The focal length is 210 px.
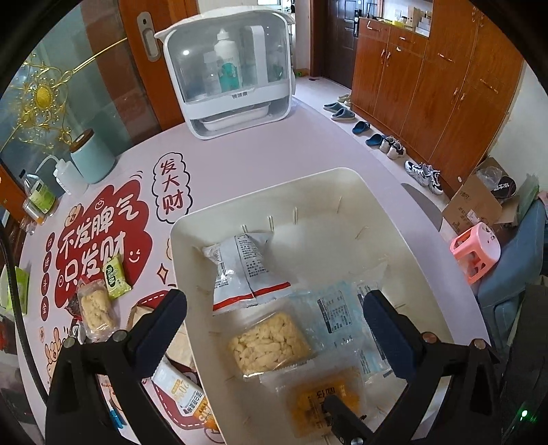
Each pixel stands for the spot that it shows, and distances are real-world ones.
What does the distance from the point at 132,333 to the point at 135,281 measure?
275 mm

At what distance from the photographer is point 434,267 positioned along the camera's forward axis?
10.28 inches

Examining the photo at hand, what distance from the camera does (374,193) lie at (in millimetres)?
338

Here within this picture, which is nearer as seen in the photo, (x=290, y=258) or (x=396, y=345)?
(x=396, y=345)

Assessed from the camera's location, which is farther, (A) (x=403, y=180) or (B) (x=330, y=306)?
(A) (x=403, y=180)

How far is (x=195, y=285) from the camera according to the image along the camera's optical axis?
0.22 meters

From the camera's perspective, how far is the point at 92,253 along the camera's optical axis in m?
0.31

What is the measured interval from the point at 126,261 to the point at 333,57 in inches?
123.10

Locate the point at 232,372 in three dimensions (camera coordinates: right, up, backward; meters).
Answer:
(-0.047, -0.163, -0.203)

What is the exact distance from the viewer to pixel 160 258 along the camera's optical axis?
0.986ft

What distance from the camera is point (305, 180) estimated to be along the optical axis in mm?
250

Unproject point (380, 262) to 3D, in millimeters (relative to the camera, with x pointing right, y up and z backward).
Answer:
(136, -39, -239)

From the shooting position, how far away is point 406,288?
0.675ft

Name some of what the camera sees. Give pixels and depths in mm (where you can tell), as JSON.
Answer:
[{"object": "white sterilizer cabinet", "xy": [233, 75], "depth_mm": 352}, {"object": "white-orange pack", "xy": [185, 393], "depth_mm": 183}, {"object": "teal canister", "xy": [92, 157]}, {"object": "orange-yellow pack", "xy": [321, 400]}, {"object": "cream plastic bin", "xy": [343, 181], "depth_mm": 266}, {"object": "puffed-rice pack", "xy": [96, 309]}]

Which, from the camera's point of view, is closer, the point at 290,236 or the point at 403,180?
the point at 290,236

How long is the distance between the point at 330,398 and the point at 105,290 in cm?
34.3

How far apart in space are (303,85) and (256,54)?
2472mm

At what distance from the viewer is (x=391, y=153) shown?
4.571 feet
